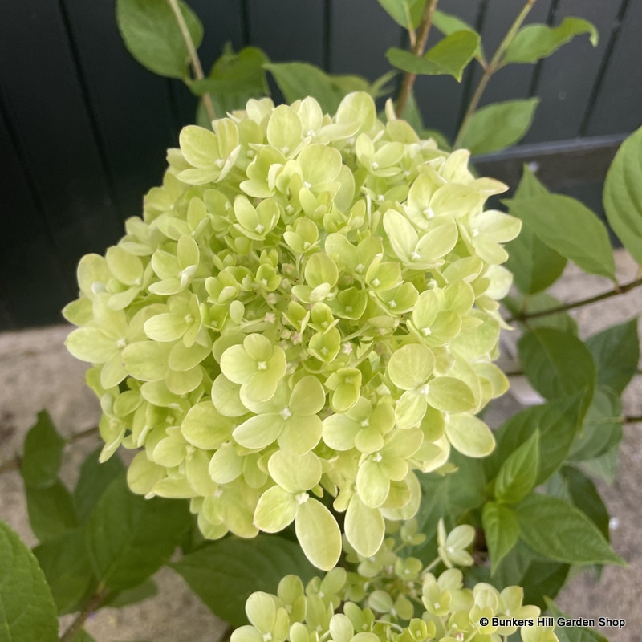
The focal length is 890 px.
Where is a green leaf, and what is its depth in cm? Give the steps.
Pixel: (241, 571)
Edge pixels: (188, 583), (305, 557)
Size in the image = √((305 - 188)² + (583 - 557)²) = 120 px
True size ≈ 5.0 cm
Distance from the camera = focal length · true size / size in the image = 890 · 5.0 / 120 = 37.1 cm
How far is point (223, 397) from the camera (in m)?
0.288
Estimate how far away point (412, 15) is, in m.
0.396
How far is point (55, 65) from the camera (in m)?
0.476
